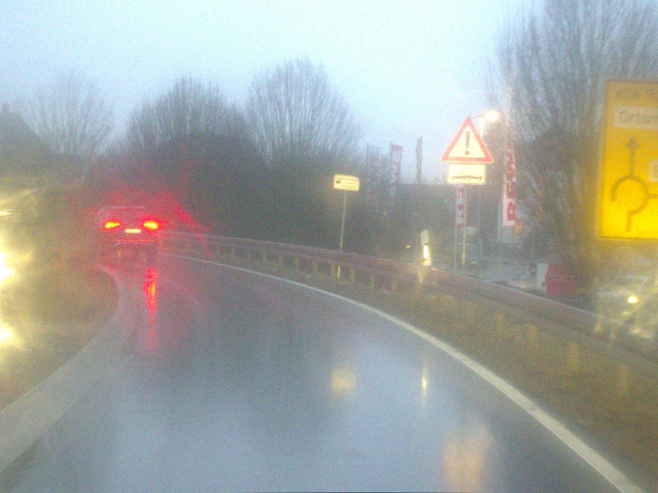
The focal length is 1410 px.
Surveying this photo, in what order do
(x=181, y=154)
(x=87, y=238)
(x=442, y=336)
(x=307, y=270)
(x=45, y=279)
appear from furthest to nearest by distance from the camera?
(x=181, y=154), (x=307, y=270), (x=87, y=238), (x=442, y=336), (x=45, y=279)

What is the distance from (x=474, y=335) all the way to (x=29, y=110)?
8788 mm

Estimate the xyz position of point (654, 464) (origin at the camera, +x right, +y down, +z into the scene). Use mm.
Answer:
(2095, 1396, 9046)

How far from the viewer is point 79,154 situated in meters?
23.2

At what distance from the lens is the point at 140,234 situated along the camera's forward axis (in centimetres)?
4427

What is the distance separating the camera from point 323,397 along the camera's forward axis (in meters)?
33.0

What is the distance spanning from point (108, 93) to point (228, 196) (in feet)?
124

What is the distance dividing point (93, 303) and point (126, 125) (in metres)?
5.83

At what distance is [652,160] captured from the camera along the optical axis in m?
15.0

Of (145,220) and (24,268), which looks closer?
(24,268)

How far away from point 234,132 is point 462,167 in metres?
28.0

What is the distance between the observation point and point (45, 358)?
1331cm

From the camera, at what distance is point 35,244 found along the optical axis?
15.3m

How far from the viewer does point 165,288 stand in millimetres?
44486

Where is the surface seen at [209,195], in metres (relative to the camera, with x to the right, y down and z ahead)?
(-5.11, -2.16, 60.59)

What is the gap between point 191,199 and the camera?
6006cm

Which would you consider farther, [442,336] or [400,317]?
[400,317]

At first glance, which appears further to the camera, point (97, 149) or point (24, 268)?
point (97, 149)

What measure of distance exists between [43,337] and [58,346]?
1.26 metres

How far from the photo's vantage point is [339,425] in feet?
108

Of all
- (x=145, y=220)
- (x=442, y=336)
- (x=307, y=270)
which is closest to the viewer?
(x=442, y=336)

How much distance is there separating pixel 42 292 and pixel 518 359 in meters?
5.30

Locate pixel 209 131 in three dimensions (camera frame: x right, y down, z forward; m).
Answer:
(-5.00, -4.76, 58.82)
